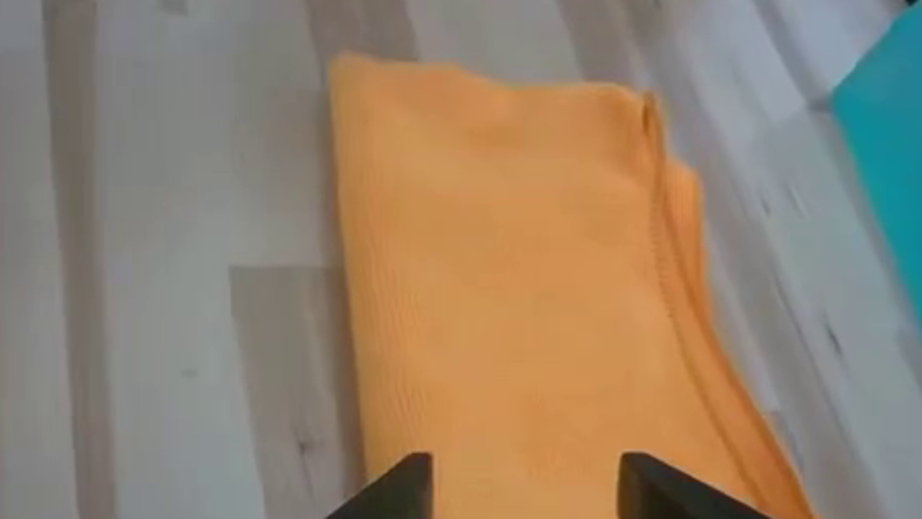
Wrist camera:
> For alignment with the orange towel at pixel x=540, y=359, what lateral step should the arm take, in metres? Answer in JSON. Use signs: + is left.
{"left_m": -0.016}
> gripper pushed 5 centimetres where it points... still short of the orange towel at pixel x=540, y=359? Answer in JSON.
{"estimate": true}
